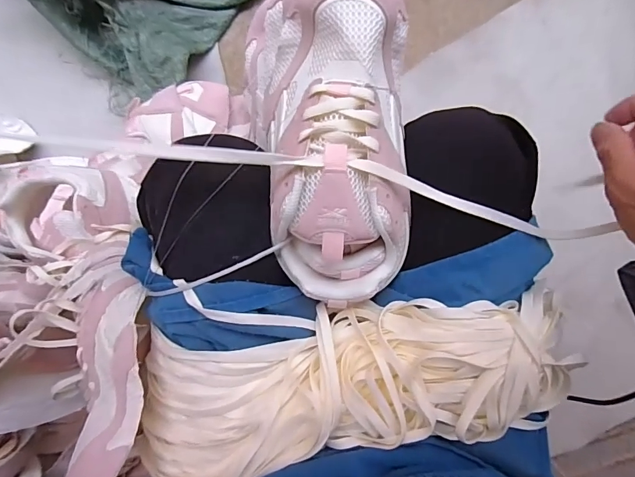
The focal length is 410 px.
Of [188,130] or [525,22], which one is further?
[525,22]

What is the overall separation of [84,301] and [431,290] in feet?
1.02

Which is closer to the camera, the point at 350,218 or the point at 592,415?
the point at 350,218

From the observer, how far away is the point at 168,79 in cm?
66.9

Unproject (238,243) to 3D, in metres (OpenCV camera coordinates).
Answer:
(-0.058, 0.004, 0.309)

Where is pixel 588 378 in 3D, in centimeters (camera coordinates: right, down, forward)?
(48.9, 25.4, 70.1)

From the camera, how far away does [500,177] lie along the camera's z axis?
34.4 cm

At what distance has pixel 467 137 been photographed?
1.139 feet

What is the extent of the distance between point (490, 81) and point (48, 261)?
720mm

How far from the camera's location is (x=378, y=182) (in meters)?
0.29

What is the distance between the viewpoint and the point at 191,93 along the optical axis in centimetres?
55.8

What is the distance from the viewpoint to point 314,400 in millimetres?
313

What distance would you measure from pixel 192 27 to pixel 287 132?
556 millimetres

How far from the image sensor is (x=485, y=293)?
1.014ft

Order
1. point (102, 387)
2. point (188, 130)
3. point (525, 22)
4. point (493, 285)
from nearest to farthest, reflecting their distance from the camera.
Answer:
point (493, 285) → point (102, 387) → point (188, 130) → point (525, 22)

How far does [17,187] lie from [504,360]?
0.52 m

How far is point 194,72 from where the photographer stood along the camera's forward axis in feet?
2.34

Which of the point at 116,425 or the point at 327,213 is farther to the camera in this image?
the point at 116,425

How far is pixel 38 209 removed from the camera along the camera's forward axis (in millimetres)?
534

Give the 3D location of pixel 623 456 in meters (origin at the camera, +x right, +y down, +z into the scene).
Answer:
(0.539, 0.384, 0.673)

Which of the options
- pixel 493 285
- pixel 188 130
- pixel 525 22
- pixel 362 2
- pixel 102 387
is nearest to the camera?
pixel 362 2

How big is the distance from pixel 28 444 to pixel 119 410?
0.42m
